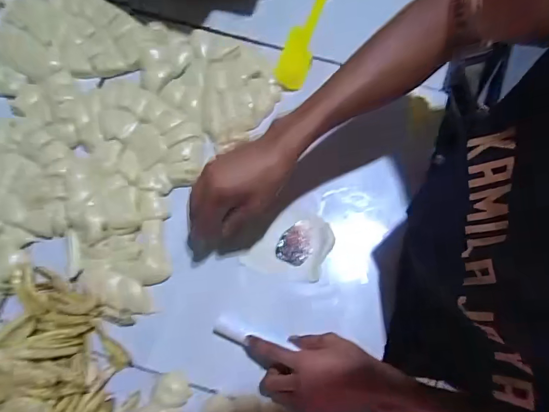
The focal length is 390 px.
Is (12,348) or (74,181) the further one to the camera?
(74,181)

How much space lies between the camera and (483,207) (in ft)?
1.122

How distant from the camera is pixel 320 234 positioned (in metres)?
0.521

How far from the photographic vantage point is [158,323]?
489 millimetres

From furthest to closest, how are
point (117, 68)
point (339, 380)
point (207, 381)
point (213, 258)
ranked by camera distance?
point (117, 68) → point (213, 258) → point (207, 381) → point (339, 380)

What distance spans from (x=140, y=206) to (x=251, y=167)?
0.202 metres

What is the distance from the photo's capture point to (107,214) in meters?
0.516

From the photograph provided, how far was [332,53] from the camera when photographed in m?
0.615

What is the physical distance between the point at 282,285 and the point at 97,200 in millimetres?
270

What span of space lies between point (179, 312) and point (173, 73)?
13.91 inches

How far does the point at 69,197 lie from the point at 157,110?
0.174 metres

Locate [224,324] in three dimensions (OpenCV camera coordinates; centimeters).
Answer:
(-6.5, 15.6, 48.8)

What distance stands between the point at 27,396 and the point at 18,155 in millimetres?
329

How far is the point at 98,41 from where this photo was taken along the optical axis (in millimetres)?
620

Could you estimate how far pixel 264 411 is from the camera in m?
0.451

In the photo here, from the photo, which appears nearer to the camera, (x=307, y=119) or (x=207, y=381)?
(x=307, y=119)

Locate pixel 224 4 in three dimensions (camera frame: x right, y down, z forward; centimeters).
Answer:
(-7.6, -30.5, 64.4)

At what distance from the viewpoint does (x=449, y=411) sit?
360mm

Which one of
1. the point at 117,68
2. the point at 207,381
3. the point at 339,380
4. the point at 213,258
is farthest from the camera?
the point at 117,68

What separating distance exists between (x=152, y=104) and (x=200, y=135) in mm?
91

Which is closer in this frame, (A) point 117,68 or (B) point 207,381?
(B) point 207,381

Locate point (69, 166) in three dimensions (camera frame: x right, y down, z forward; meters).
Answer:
(-0.282, -0.050, 0.548)

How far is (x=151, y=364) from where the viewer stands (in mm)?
472
